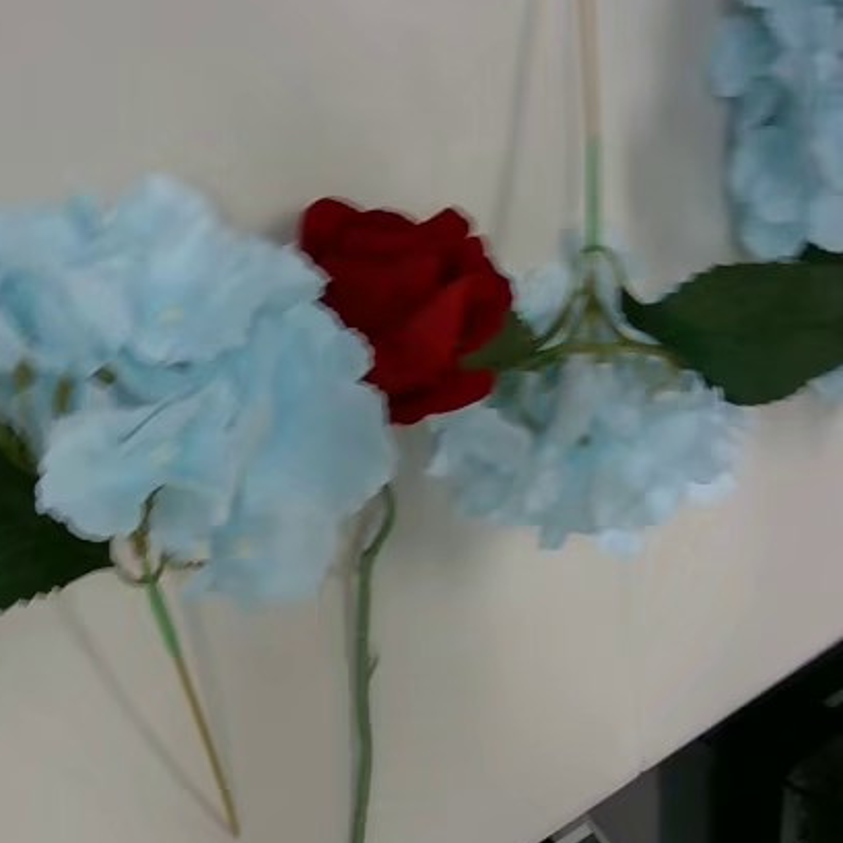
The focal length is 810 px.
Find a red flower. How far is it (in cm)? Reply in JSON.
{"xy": [409, 299], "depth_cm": 26.5}
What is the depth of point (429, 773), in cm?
42.6
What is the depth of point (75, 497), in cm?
17.6
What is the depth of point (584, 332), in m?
0.327
